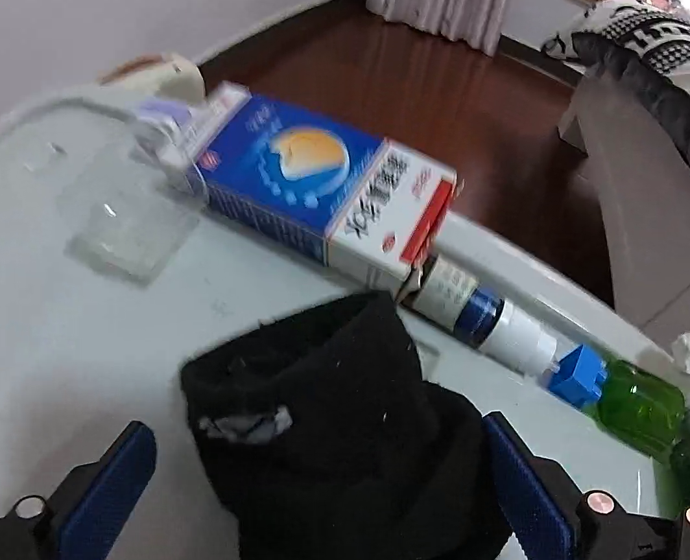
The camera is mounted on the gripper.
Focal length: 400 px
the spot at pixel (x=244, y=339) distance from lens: 0.117 m
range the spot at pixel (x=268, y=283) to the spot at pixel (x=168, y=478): 0.081 m
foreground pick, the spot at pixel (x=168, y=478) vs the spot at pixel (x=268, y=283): The spot at pixel (x=168, y=478)
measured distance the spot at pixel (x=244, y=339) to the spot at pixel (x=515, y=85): 1.597 m
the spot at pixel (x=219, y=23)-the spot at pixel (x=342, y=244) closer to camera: The spot at pixel (x=342, y=244)
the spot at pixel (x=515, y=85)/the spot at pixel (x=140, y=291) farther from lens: The spot at pixel (x=515, y=85)
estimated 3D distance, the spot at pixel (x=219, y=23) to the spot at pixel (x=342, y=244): 0.975 m
